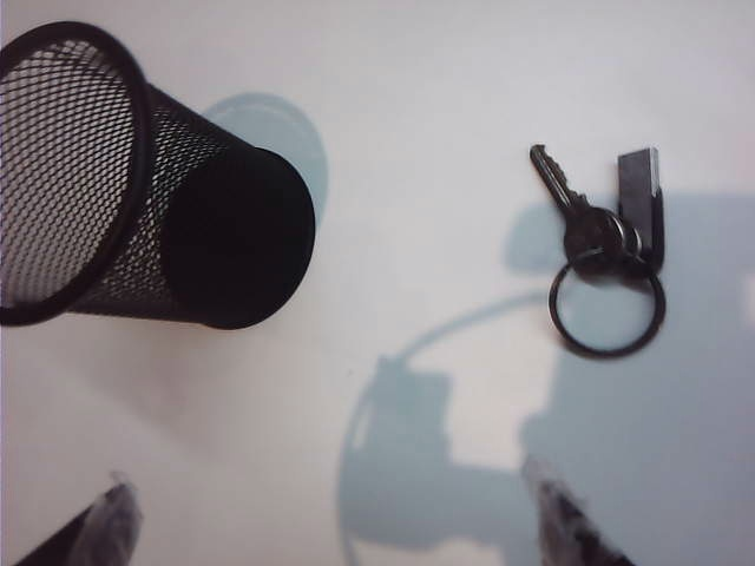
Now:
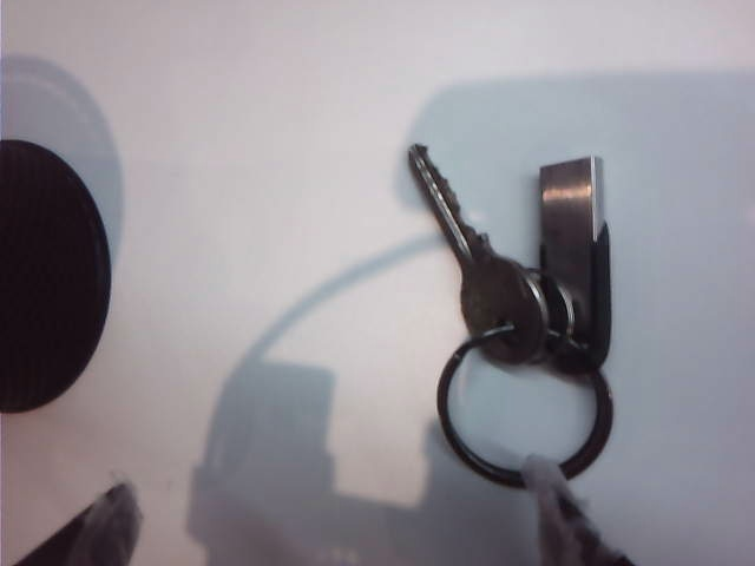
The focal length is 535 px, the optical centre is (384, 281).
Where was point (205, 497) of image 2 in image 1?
[379, 378]
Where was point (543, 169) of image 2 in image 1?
[619, 156]
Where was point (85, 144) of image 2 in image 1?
[302, 149]
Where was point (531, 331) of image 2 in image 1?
[613, 253]
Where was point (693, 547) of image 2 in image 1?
[720, 391]
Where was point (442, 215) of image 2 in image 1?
[553, 186]
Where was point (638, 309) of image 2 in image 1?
[681, 242]
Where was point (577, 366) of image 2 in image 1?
[642, 274]
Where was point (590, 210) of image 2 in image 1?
[650, 180]
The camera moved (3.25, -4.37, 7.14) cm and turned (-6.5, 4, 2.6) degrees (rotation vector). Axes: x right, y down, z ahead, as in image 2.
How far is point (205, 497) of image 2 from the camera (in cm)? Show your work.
Same point in image 1: (379, 378)
Lens distortion: small
With the camera's turn undone = (379, 378) rotated by (6.5, -4, -2.6) degrees = (345, 317)
Shift in y = 317 - 497 = -180 px
Pixels from centre = 317 - 281 = 36 px
Depth = (focal length * move down - pixels from centre * move ahead) / shift = (535 * (-4.37) - 36 * 7.14) / (-180) = (-2337.95 - 257.04) / (-180) = -2594.99 / (-180) = 14.4 cm
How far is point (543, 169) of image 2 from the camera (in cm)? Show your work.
Same point in image 1: (619, 156)
Lens distortion: small
With the camera's turn undone = (619, 156) rotated by (6.5, -4, -2.6) degrees = (576, 85)
Shift in y = 85 - 169 = -84 px
Pixels from centre = 85 - 281 = -196 px
Depth = (focal length * move down - pixels from centre * move ahead) / shift = (535 * (-4.37) - (-196) * 7.14) / (-84) = (-2337.95 - (-1399.44)) / (-84) = -938.51 / (-84) = 11.2 cm
